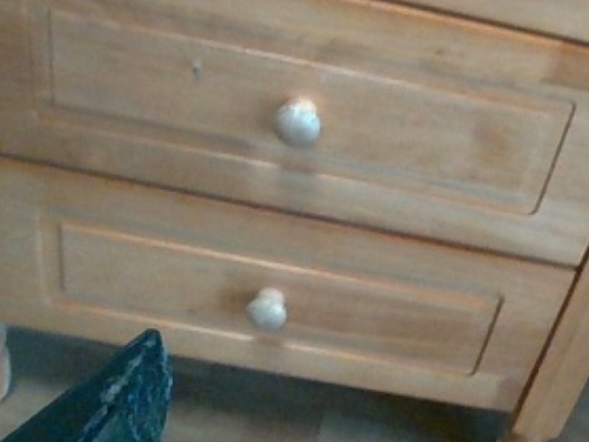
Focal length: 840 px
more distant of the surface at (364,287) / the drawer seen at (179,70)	The surface at (364,287)
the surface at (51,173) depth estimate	0.524 meters
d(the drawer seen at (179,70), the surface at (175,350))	0.228 meters
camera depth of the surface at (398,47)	0.430 meters
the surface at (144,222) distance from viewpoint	0.537 meters
